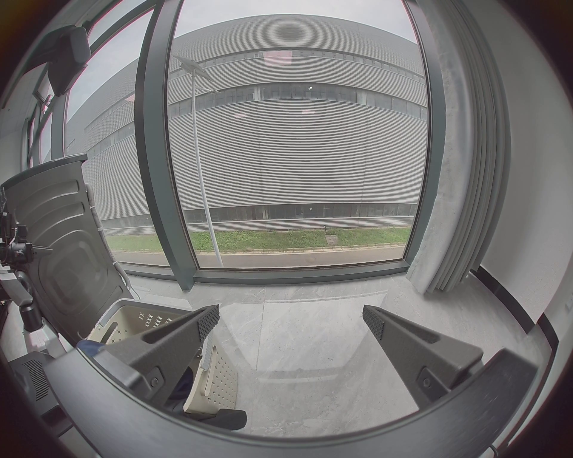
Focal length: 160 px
Query: Please determine whether point x=245, y=308 is closer to the camera than point x=340, y=237.
Result: yep
Query: Work out how far point x=422, y=151 is from the camera's viewpoint. Report lengths in inches. Leave out the unit.
Result: 25.6
Query: From where this photo was taken, how far away is point x=326, y=217? Report lengths in inches. Leave out the unit.
Result: 32.0
Query: Find the real distance, not the image one, between point x=366, y=356 and point x=194, y=169. Report lengths in inches. Leave out the unit.
Result: 45.2
Query: From the camera, how far is point x=194, y=169? Report lengths in inches. Leave out the unit.
Result: 27.2
Query: How much depth separates point x=366, y=356 from point x=329, y=154? Report lengths in inches. Leave out the unit.
Result: 8.4
Query: What is the true 3D distance from point x=245, y=308 to point x=422, y=151? Report lengths in inches. Leave out the unit.
Result: 51.3
Query: Any idea how far point x=326, y=217 is from point x=329, y=154? Report lengths in inches. Leave out the unit.
Result: 12.6
